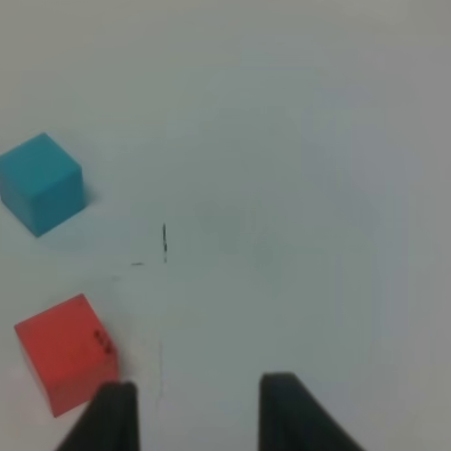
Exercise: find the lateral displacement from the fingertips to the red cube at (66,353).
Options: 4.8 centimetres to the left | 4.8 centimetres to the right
4.8 centimetres to the left
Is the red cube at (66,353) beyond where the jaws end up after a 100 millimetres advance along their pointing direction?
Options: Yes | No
Yes
